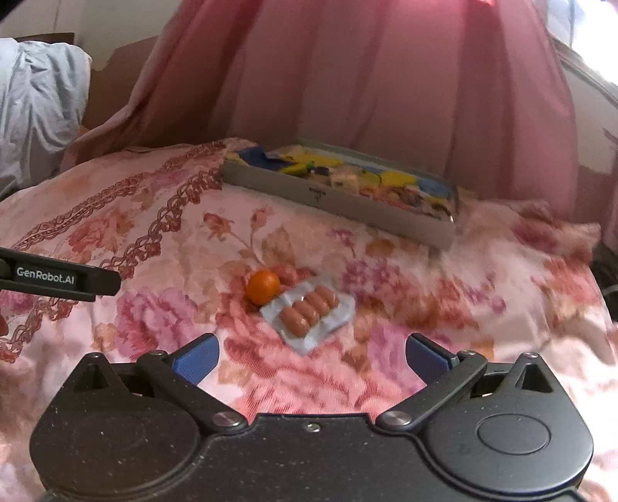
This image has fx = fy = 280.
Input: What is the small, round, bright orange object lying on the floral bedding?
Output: It looks like a small orange fruit, such as a mandarin.
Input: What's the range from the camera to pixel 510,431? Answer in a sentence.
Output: Relative to the camera, pixel 510,431 sits at a depth of 4.3 centimetres.
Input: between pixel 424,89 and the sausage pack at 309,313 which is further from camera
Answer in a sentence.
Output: Of the two, pixel 424,89 and the sausage pack at 309,313, the farther is pixel 424,89.
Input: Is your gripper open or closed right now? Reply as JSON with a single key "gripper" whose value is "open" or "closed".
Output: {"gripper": "open"}
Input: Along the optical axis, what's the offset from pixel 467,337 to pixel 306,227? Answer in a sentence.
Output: Depth-wise, pixel 306,227 exceeds pixel 467,337 by 6.7 centimetres.
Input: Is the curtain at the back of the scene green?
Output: No, the curtain is pink.
